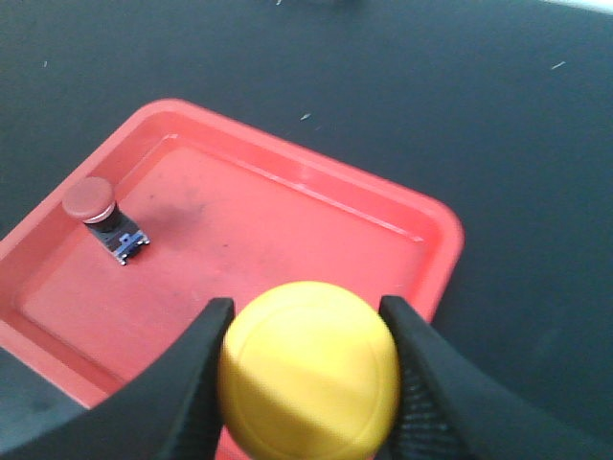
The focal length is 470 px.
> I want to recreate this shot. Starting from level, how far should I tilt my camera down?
57°
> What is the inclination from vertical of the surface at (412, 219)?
17°
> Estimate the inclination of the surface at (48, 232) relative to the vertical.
15°
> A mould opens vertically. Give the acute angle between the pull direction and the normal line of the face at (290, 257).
0°
